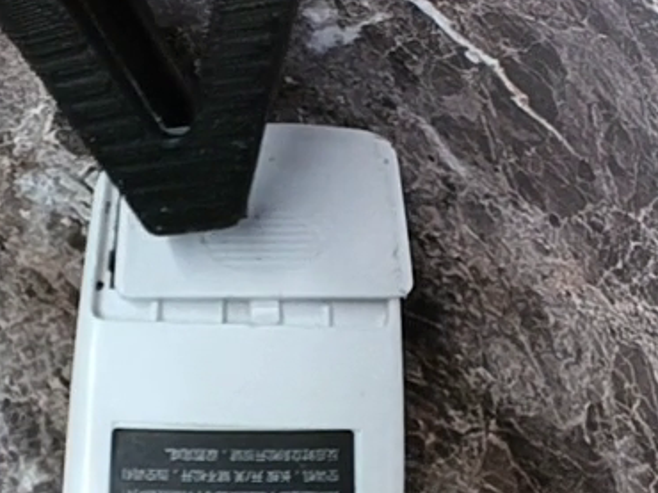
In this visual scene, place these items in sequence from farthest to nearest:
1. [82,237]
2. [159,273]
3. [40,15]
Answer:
[82,237], [159,273], [40,15]

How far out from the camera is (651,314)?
135mm

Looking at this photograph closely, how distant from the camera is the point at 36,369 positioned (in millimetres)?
103

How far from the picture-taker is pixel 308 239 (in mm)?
100

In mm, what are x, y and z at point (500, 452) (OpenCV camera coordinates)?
(35, 40, 114)

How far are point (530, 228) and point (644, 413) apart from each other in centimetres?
5.0

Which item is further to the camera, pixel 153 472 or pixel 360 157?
pixel 360 157

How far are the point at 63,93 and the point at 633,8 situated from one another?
0.197m

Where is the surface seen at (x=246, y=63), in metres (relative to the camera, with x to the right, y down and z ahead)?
(-0.010, -0.024, 0.078)

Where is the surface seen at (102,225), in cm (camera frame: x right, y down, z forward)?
(-3.8, -0.4, 9.8)

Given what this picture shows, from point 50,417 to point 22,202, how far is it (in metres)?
0.047

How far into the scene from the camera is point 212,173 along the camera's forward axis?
0.283 ft

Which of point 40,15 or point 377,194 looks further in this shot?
point 377,194

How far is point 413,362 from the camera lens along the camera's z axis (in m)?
0.118

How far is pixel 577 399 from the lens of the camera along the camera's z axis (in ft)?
0.399

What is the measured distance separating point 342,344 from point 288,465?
2.1cm

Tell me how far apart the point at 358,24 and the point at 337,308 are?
0.302 feet

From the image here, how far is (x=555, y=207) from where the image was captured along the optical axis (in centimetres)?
14.3

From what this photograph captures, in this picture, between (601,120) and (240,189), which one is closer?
(240,189)

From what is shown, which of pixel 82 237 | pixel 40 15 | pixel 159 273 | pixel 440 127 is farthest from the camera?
pixel 440 127

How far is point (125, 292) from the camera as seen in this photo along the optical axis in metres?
0.092

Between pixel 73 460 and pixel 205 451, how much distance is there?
0.020 m

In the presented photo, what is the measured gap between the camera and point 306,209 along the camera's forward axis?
10.2 cm
